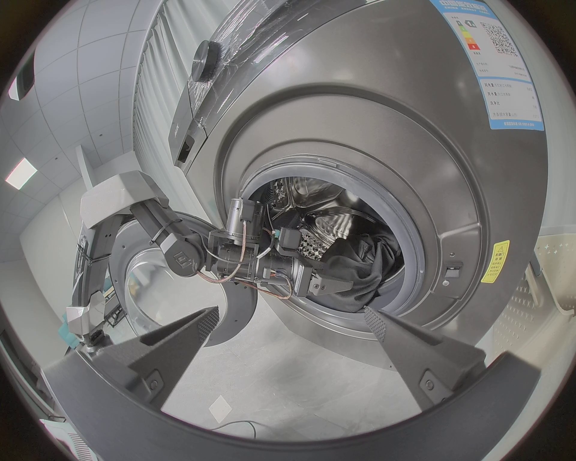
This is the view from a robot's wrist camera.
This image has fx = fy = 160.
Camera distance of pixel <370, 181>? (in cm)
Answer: It's 13.0 centimetres away.
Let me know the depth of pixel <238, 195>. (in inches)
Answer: Around 10.8 inches.
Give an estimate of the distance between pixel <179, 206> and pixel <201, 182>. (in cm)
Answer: They're about 225.0 centimetres apart.
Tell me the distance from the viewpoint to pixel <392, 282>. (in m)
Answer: 0.252 metres, roughly.
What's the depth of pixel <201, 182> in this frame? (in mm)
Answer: Pixel <201, 182> sits about 314 millimetres away.
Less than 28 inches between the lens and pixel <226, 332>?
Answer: Yep.
